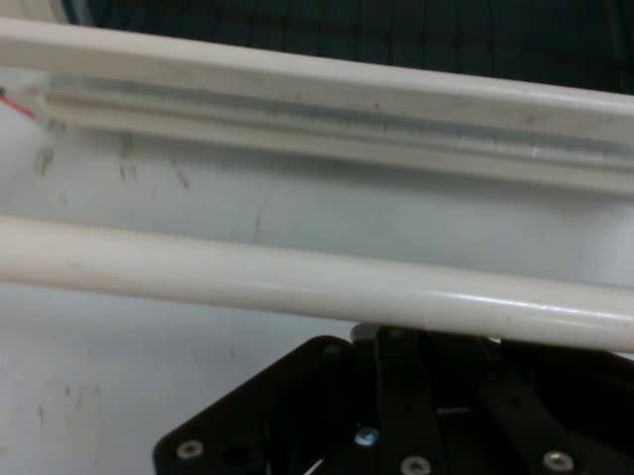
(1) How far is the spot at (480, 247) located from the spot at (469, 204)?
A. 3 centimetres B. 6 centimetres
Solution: A. 3 centimetres
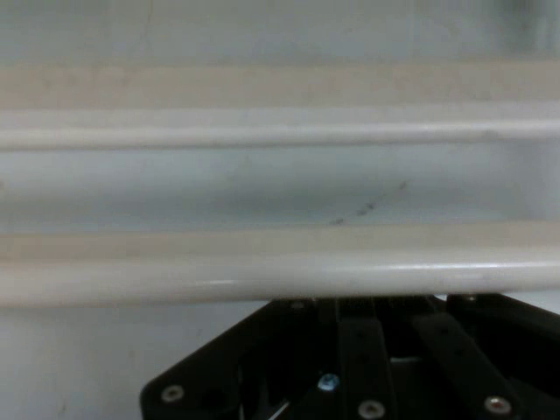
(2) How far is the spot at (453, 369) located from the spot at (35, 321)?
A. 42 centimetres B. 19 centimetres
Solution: B. 19 centimetres
